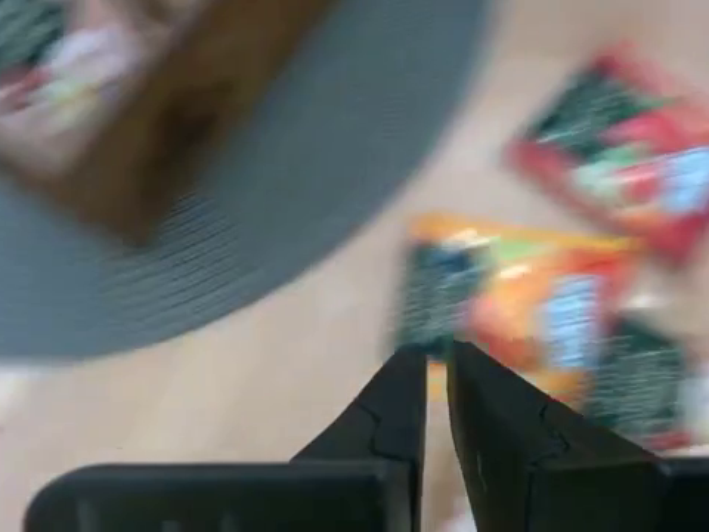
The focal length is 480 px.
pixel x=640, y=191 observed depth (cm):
16.3
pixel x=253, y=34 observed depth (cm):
18.6
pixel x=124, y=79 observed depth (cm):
15.5
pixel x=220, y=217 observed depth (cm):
19.0
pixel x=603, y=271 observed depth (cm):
15.8
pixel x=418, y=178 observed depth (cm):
18.2
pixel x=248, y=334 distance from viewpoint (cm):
17.5
